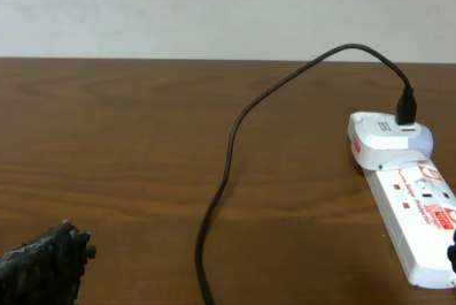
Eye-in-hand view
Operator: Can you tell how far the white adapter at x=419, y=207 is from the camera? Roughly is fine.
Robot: 12 inches
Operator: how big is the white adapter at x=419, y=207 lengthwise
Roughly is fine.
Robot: 6 inches
